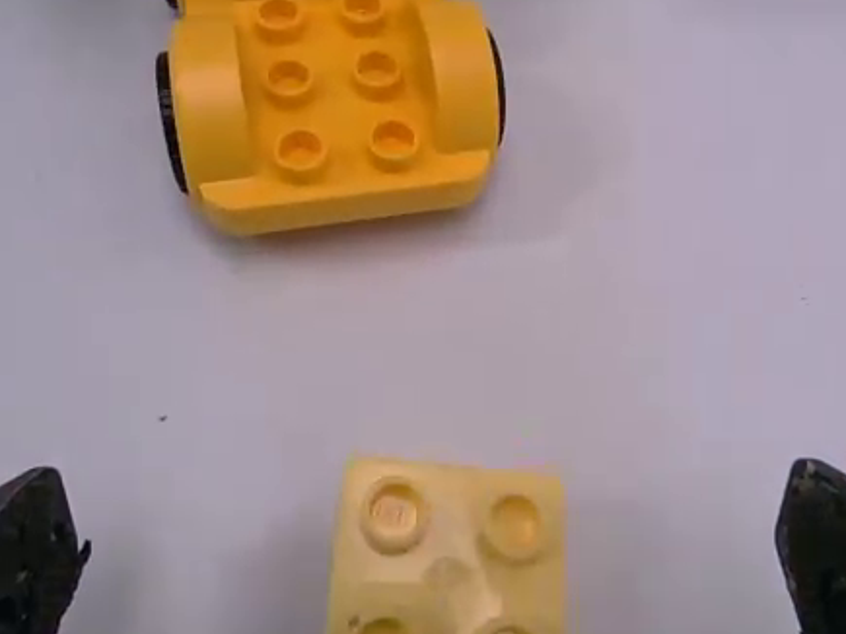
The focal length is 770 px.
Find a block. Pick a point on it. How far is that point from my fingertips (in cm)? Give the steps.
Where the fingertips would meet: pixel (428, 508), depth ≈ 9.5 cm
Block: pixel (448, 574), depth ≈ 9.9 cm
Ahead = object depth - fingertip depth = 9.9 - 9.5 = 0.4 cm
Right of the fingertips ≈ 0.3 cm
Down from the fingertips ≈ 1.0 cm
Straight-line distance = √(ahead² + right² + down²) = √(0.4² + 0.3² + 1.0²) = 1.1 cm
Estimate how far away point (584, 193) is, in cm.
16.0
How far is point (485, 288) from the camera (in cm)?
14.7
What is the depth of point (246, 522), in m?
0.122
